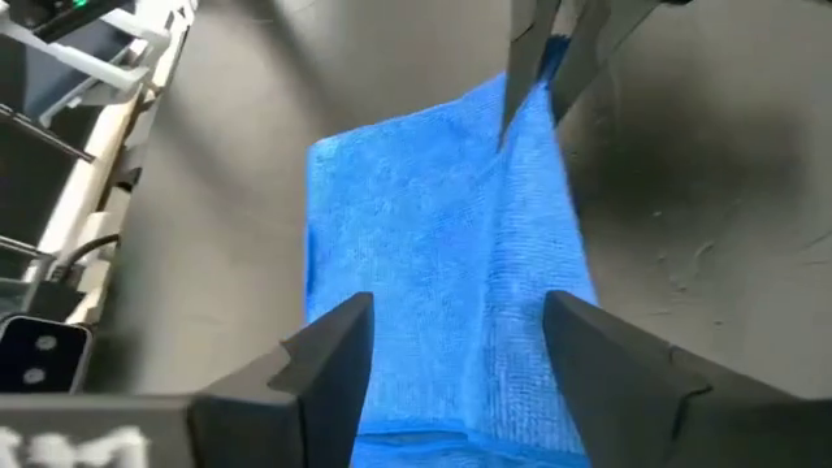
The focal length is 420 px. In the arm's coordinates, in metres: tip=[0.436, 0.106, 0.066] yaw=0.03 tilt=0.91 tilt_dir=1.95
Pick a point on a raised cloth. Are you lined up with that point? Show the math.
Raised cloth: pixel (520, 195)
Where the gripper would land, going straight down: (476, 324)
Error right in the image ≈ 0.018 m
Error up in the image ≈ 0.037 m
Image right, in the arm's axes = (cos(yaw), sin(yaw)) = (cos(0.03), sin(0.03)) = (1.000, 0.030)
Image up, in the arm's axes = (-sin(yaw), cos(yaw)) = (-0.030, 1.000)
Move = error right × image right + error up × image up = 0.018 × (1.000, 0.030) + 0.037 × (-0.030, 1.000) = (0.017, 0.038) m
New position = tip + move = (0.436, 0.106) + (0.017, 0.038) = (0.453, 0.144) m
Distance to move = √(0.017² + 0.038²) = 0.042 m
Lined up (within 0.02 m)? 0.042 ≥ 0.02, so no
